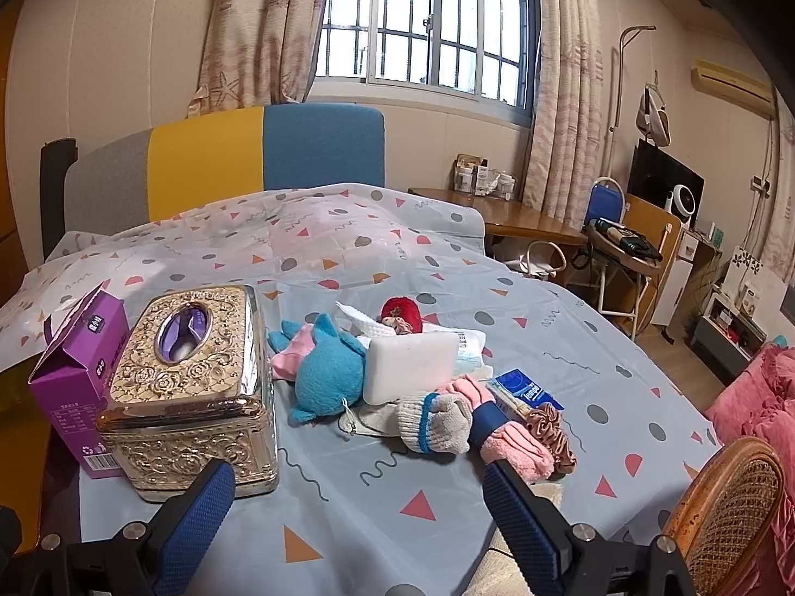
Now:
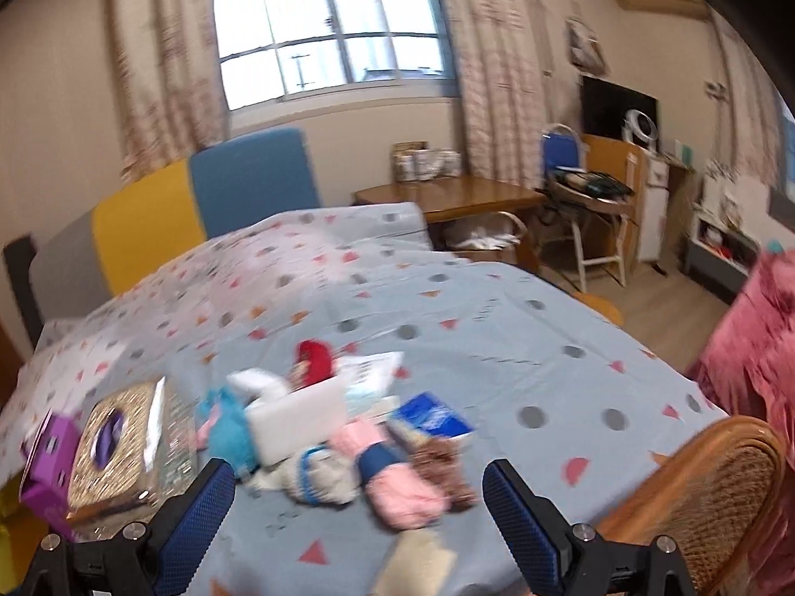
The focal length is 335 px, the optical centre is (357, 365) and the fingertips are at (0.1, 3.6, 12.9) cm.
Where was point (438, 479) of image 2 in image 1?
[550, 441]
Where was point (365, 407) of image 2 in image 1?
[468, 370]
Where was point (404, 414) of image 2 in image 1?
[502, 383]
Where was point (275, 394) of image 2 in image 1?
[385, 333]
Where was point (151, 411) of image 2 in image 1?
[246, 314]
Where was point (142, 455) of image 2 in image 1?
[240, 357]
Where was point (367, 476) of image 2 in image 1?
[483, 430]
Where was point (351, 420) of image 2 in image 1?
[458, 377]
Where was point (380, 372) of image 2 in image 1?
[476, 342]
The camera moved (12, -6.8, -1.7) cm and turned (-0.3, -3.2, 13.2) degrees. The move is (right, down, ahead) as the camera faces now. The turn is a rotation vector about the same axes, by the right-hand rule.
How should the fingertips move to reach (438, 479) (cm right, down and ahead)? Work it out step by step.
Same point in image 1: (550, 441)
Lens distortion: too large to triangulate
Depth by eye ≈ 25.0 cm
Right of the camera ≈ 6.5 cm
Down from the camera ≈ 9.0 cm
Offset = (right, down, depth) − fingertips = (6.5, 9.0, 25.0) − (0.1, 3.6, 12.9) = (6.4, 5.4, 12.1) cm
Between the fingers? no
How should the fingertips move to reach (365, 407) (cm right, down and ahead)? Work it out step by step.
Same point in image 1: (468, 370)
Lens distortion: small
Corrected for the turn = (468, 370) rotated by (0.3, 3.2, -13.2) degrees = (487, 340)
Disparity in x = 487 − 365 = 122 px
Pixels from centre = 487 − 357 = 130 px
Depth = (focal length × move right − pixels from centre × move ahead) ÷ disparity = (335 × 12 − 130 × (-1.7)) ÷ 122 = (4020 − (-221)) ÷ 122 = 4241 ÷ 122 = 34.8 cm
Right of the camera = (x − centre x) × depth ÷ focal length = (365 − 357) × 34.8 ÷ 335 = 0.8 cm
Down from the camera = (y − centre y) × depth ÷ focal length = (407 − 365) × 34.8 ÷ 335 = 4.4 cm
Offset = (right, down, depth) − fingertips = (0.8, 4.4, 34.8) − (0.1, 3.6, 12.9) = (0.7, 0.8, 21.9) cm
Between the fingers? no
